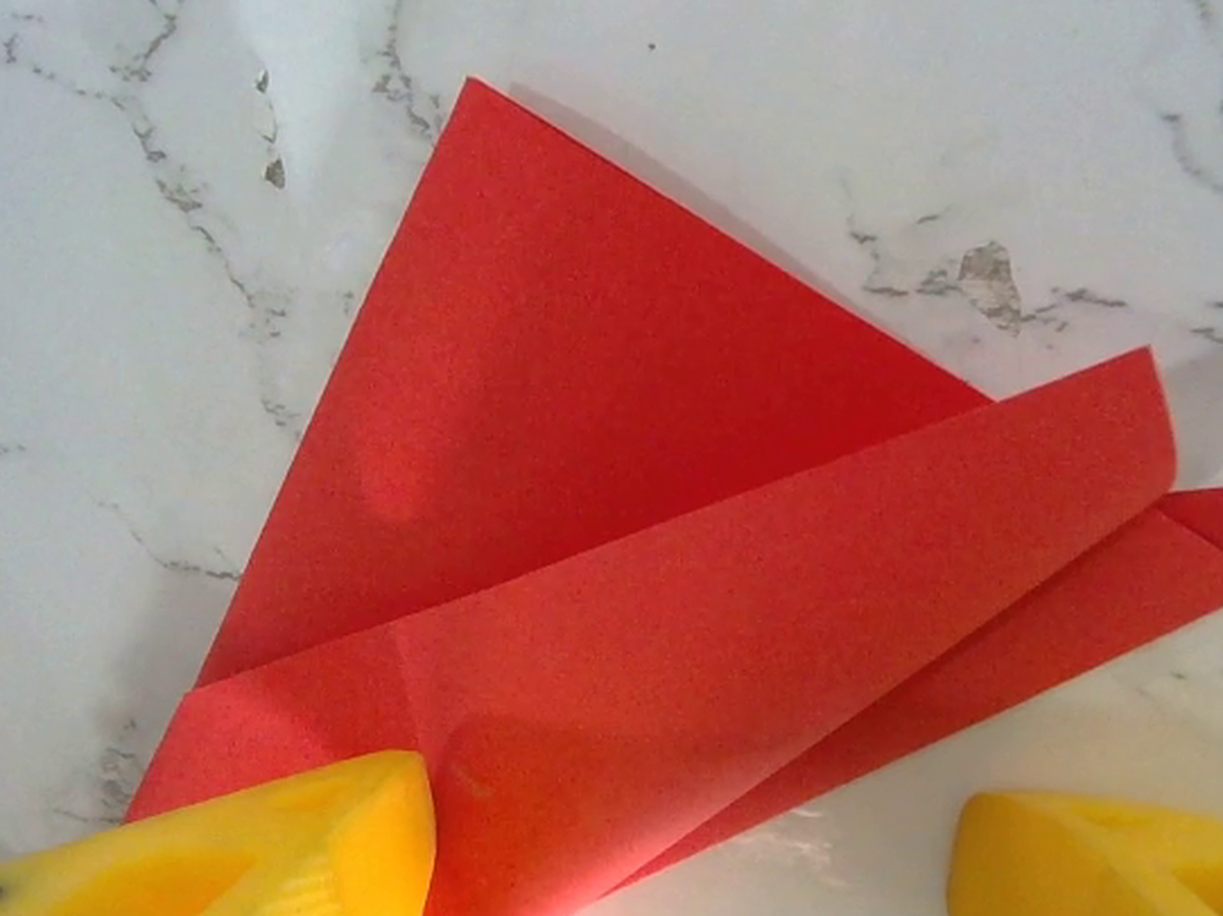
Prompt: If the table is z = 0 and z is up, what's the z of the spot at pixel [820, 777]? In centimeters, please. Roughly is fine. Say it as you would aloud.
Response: zero centimetres

